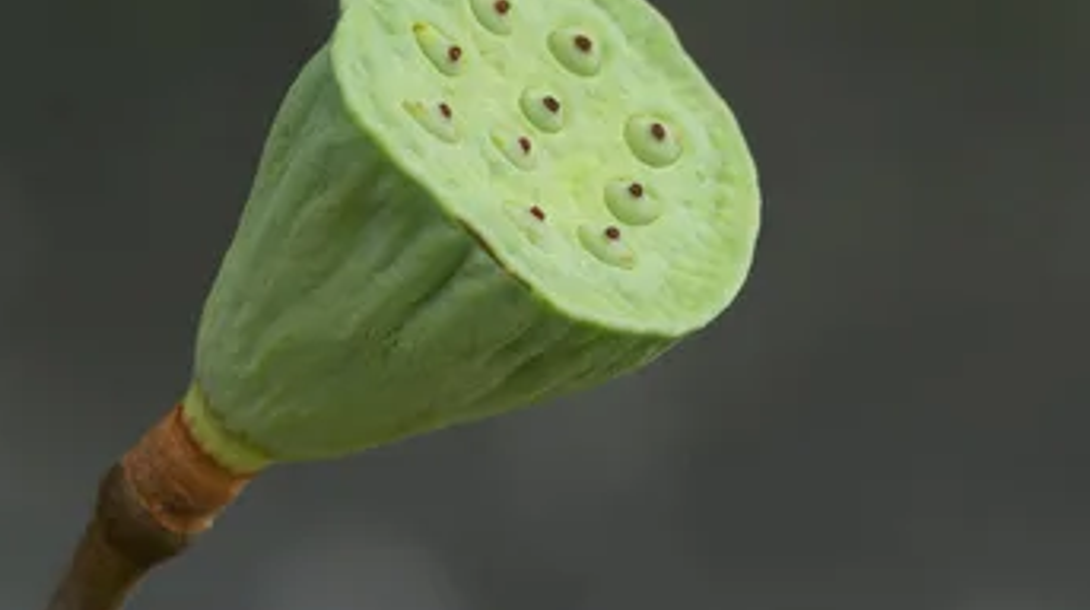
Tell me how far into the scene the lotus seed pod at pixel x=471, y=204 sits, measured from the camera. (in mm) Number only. 448
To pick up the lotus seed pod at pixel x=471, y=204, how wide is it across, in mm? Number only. 62
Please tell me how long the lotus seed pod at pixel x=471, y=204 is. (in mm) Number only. 88
